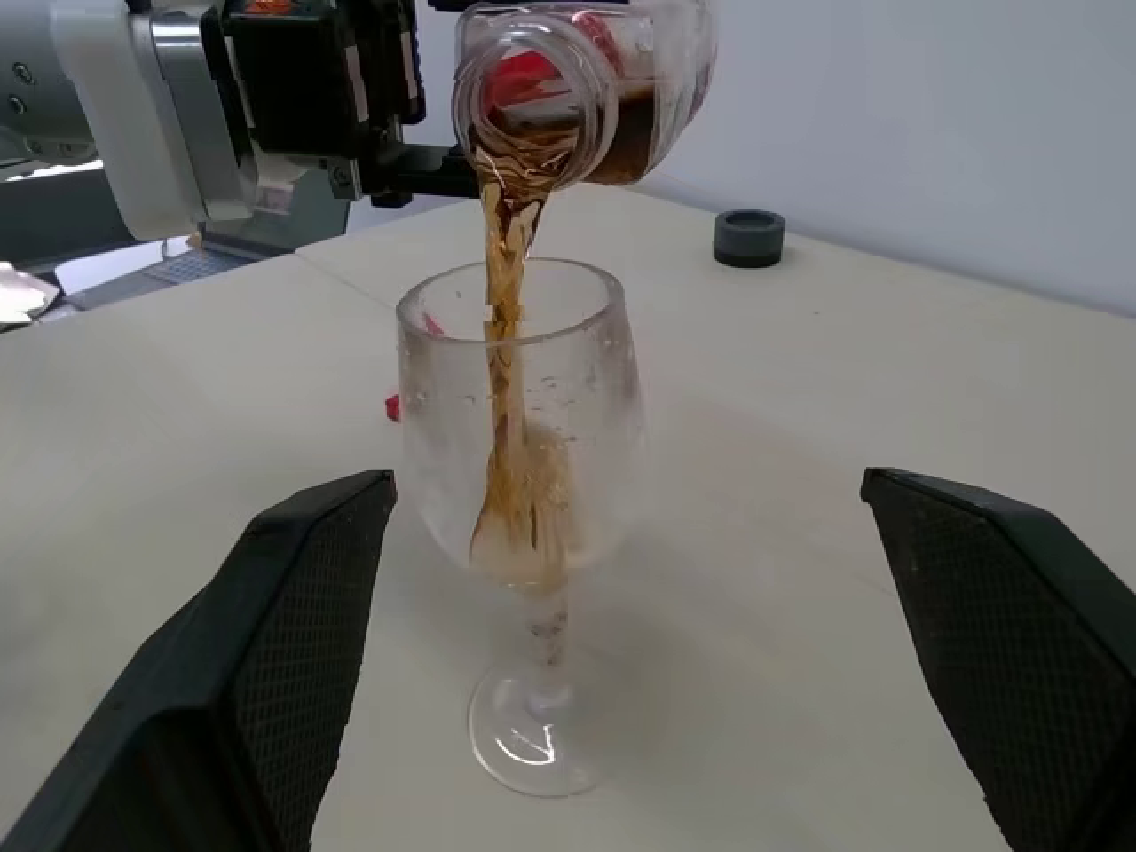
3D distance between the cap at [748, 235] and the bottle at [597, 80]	519 mm.
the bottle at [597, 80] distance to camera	161 mm.
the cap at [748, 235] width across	63 mm.
